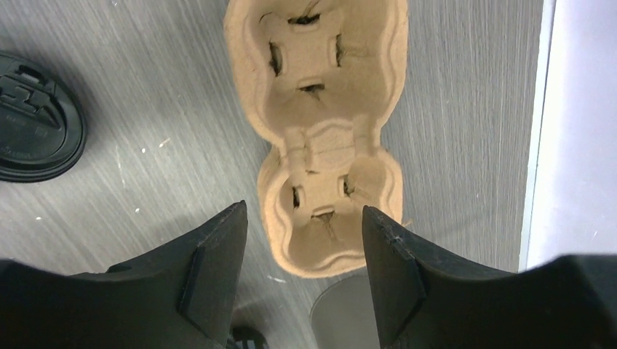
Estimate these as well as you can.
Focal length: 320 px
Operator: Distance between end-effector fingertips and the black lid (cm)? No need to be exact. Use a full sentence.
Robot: The black lid is located 21 centimetres from the end effector's fingertips.
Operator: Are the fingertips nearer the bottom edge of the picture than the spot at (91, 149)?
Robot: Yes.
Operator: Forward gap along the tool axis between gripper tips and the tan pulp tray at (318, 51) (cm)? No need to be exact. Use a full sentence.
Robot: The gripper's remaining advance to be level with the tan pulp tray is 13 centimetres.
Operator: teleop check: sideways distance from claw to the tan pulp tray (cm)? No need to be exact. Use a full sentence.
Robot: The TCP must translate sideways to align with the tan pulp tray, by 1 centimetre to the right.
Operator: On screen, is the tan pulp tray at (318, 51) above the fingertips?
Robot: Yes.
